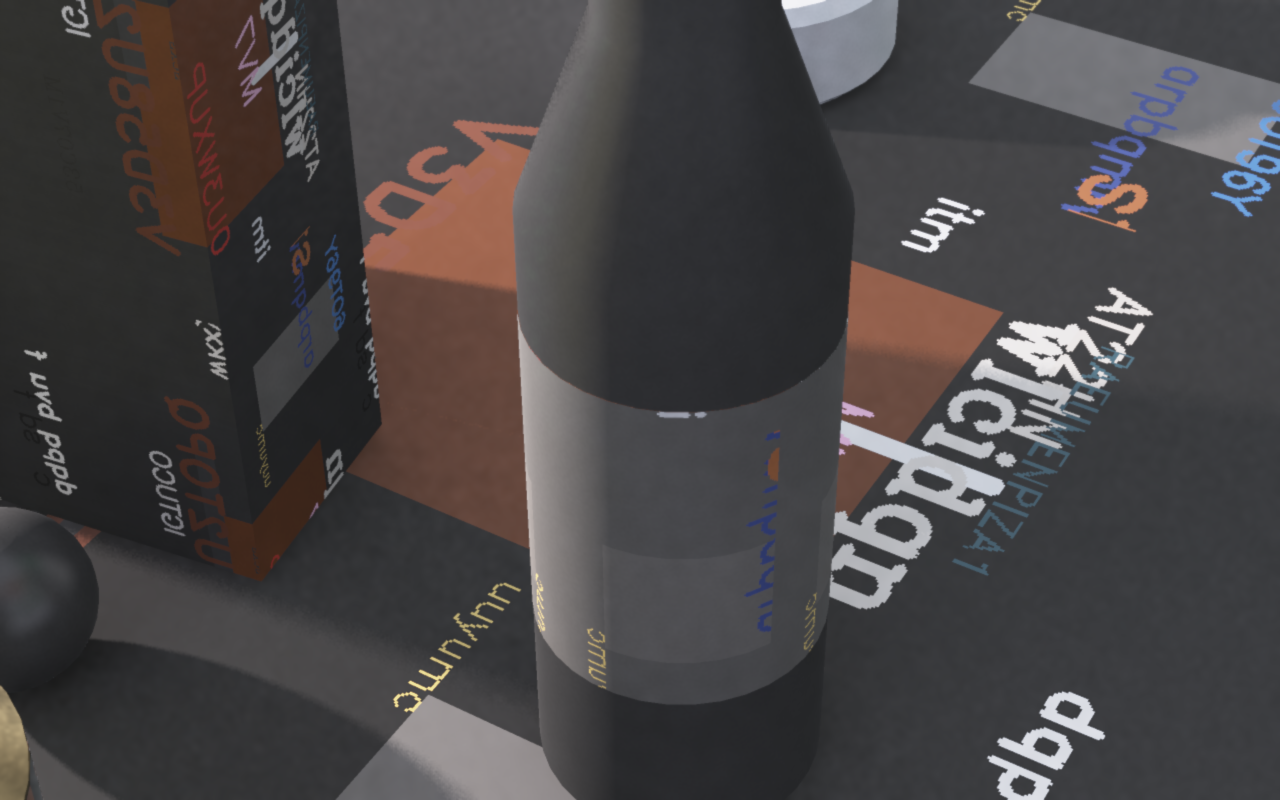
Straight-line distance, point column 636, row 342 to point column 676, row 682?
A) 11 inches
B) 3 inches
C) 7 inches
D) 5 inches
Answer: B)
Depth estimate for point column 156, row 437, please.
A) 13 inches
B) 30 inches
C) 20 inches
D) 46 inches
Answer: C)
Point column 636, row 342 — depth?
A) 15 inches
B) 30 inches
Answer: A)
